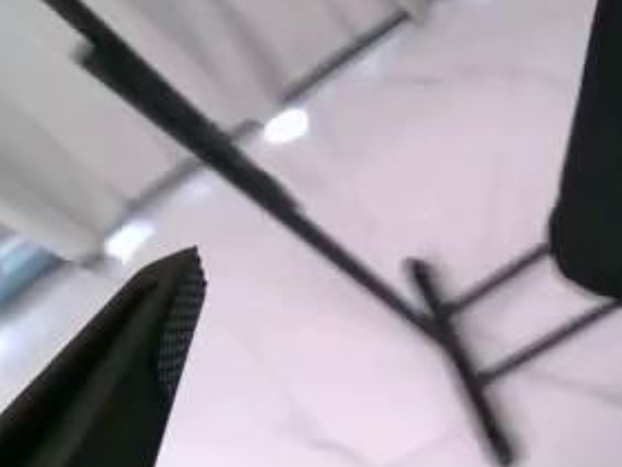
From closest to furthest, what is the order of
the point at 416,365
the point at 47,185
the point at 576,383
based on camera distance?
the point at 576,383
the point at 416,365
the point at 47,185

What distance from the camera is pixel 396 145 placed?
4.693ft

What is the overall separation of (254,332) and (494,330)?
0.490 meters

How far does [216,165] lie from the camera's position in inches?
28.70

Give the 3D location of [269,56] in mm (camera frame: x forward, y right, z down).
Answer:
(1590, -80, -370)

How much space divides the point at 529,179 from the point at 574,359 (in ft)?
1.148

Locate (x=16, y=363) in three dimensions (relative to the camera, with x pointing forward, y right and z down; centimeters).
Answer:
(175.5, -66.9, 30.4)

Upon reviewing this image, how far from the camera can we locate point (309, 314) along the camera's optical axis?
52.70 inches

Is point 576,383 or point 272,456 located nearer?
point 576,383

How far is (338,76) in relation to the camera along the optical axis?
161.7 centimetres

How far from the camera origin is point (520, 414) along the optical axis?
1.005 m

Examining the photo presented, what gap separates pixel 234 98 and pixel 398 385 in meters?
0.753

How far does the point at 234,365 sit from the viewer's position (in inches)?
54.34

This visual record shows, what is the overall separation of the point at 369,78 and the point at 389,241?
42.3cm

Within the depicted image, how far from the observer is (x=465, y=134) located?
1.348m

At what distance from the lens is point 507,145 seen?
128.2cm

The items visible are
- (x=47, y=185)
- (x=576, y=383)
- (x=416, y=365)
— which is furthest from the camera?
(x=47, y=185)

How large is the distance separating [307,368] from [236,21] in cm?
71.4

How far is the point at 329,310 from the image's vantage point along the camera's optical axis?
4.330 feet

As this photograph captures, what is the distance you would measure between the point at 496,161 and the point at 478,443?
51.3cm

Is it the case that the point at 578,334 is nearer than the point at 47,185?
Yes

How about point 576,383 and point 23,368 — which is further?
point 23,368

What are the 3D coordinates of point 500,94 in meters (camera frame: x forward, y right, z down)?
(1.350, 0.360, -0.261)
